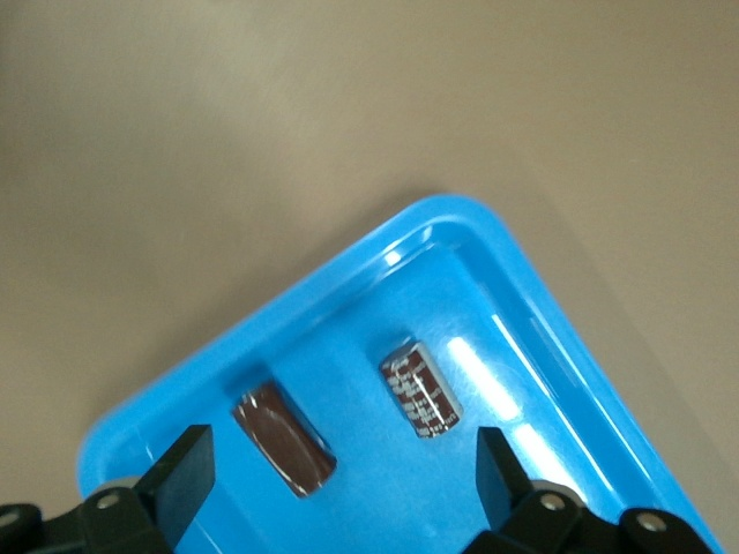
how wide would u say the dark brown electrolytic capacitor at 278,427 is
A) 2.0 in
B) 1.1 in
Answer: B) 1.1 in
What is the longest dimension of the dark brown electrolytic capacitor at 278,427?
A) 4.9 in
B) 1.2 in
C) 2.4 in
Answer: C) 2.4 in
